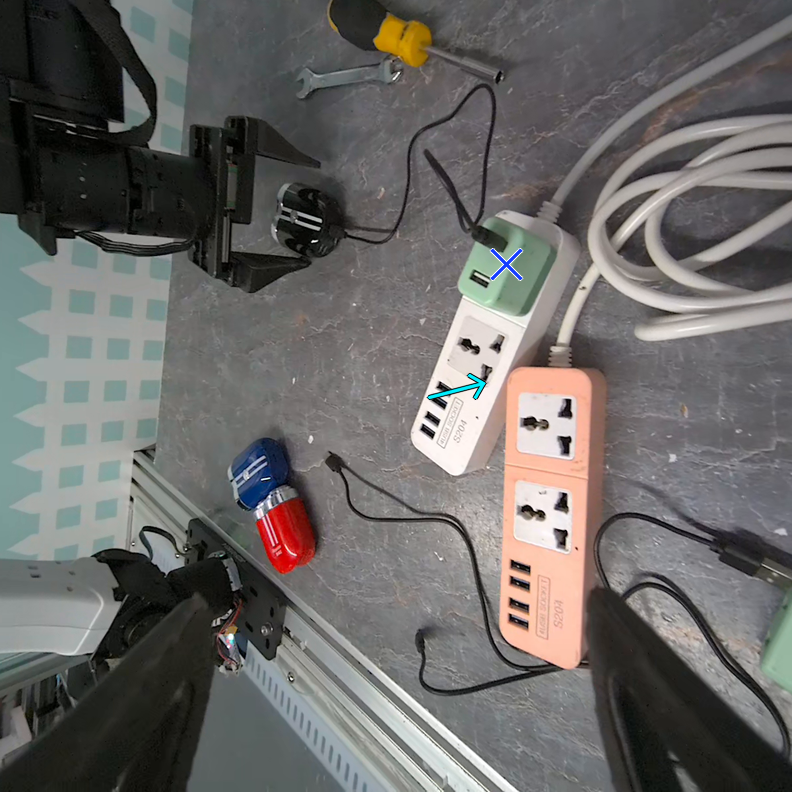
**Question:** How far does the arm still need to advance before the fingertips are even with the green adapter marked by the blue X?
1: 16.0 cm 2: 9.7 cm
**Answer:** 1

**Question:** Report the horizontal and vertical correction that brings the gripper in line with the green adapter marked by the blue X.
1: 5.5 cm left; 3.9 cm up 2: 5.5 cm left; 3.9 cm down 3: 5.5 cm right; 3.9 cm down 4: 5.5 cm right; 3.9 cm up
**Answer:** 4

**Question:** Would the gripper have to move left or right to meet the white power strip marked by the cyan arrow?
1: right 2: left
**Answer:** 1

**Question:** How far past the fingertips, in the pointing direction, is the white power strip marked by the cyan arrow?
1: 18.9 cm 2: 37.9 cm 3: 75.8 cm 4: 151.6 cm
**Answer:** 1

